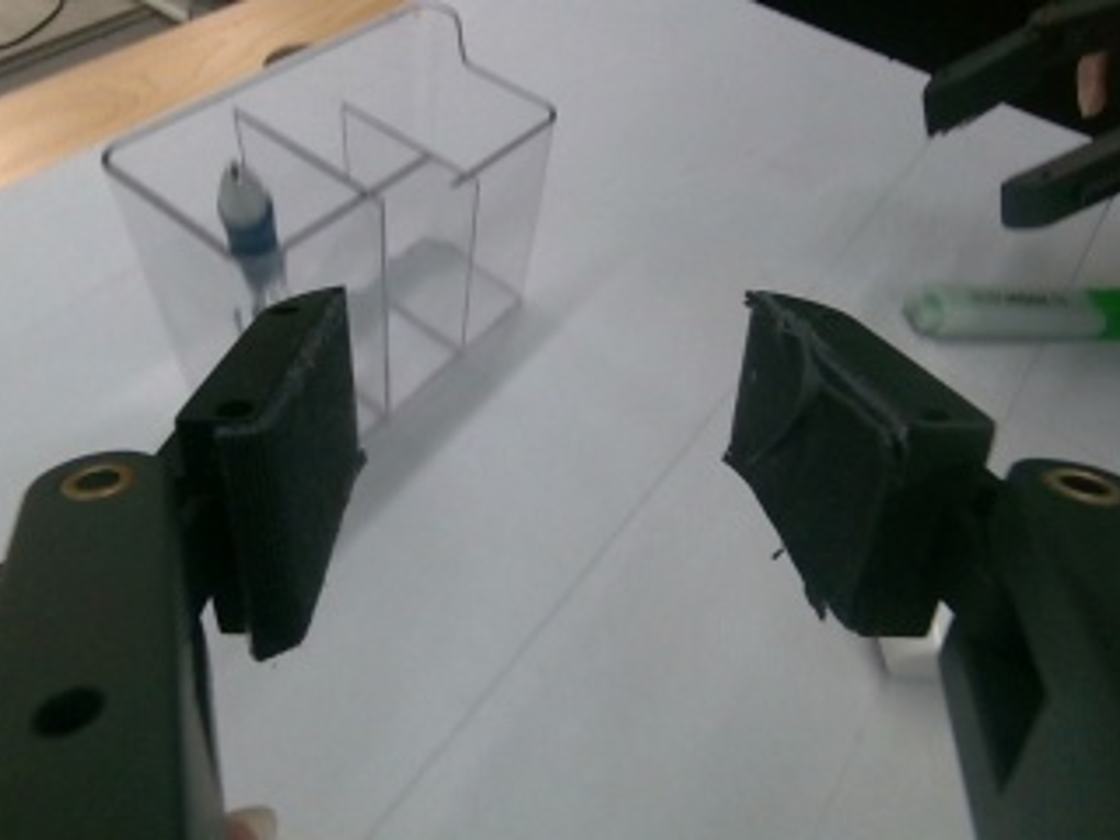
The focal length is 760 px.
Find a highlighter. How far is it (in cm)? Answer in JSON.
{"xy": [1044, 313], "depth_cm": 32.0}
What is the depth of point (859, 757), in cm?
21.6
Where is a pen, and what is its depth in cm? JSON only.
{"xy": [250, 225], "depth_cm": 16.2}
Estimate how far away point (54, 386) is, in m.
0.27
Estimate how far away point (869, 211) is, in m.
0.38
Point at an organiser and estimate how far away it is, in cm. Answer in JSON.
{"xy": [334, 225], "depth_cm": 18.5}
